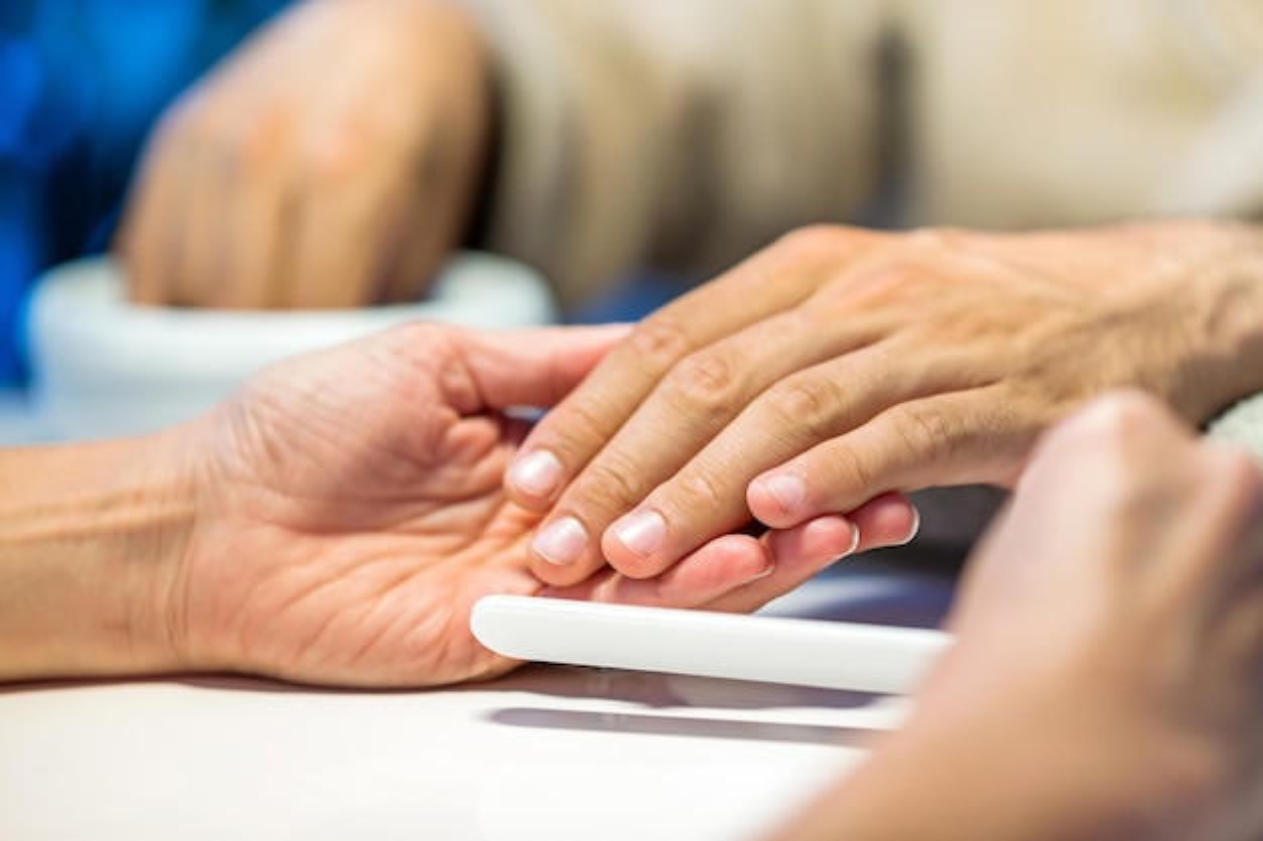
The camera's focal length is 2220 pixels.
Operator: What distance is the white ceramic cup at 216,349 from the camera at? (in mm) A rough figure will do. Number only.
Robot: 662
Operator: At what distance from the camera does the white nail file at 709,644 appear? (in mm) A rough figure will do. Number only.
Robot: 471
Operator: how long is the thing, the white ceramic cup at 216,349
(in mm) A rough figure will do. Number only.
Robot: 160
